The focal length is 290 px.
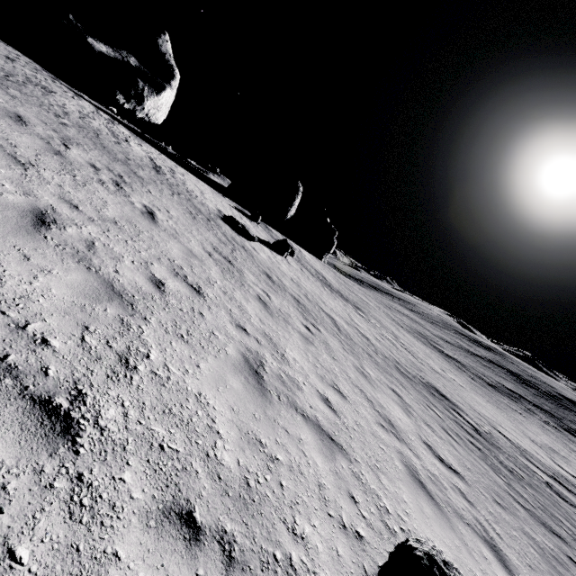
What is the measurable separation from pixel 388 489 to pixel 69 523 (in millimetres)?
4684

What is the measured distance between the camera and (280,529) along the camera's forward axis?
2.90 meters

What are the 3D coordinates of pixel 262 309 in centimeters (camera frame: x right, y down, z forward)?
(-76, 63, 852)

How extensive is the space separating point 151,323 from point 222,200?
2266cm

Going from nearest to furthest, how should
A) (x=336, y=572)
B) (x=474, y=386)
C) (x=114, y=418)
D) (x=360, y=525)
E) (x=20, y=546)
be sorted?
(x=20, y=546) < (x=114, y=418) < (x=336, y=572) < (x=360, y=525) < (x=474, y=386)

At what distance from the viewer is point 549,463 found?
16.8 meters

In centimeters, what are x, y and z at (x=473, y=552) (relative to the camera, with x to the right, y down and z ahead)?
(322, 458, 499)

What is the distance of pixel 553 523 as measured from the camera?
9078 mm

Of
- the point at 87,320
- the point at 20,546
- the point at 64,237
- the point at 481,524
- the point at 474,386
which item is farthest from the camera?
the point at 474,386

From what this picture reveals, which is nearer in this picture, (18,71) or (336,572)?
(336,572)

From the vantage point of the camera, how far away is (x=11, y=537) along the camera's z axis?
1677mm

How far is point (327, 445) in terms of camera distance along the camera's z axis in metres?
4.74

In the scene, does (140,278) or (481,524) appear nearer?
(140,278)

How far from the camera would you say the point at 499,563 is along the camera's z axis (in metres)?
5.25

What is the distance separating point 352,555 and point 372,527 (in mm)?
731

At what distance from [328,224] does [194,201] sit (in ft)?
107

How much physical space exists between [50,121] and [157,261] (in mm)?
7751

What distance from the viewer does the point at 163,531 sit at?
87.3 inches

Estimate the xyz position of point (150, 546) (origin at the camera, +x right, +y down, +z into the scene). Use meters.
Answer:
(-0.99, 1.87, 2.09)

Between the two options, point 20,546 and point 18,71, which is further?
point 18,71

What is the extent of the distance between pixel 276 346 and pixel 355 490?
328cm

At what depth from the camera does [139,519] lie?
2.18m

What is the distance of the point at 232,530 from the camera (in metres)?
2.58
